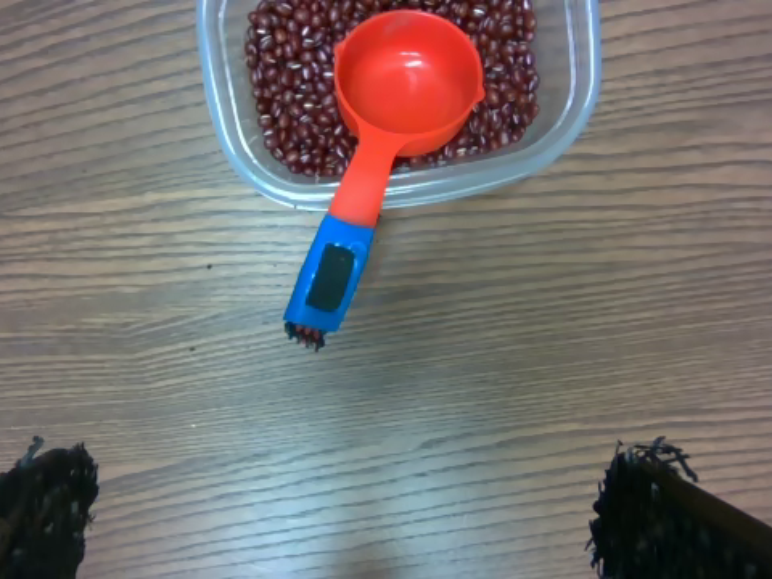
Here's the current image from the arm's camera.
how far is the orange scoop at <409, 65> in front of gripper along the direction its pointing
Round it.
around 8 in
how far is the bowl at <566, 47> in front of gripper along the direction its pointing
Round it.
around 6 in
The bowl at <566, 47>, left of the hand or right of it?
right
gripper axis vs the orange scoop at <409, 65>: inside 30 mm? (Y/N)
N
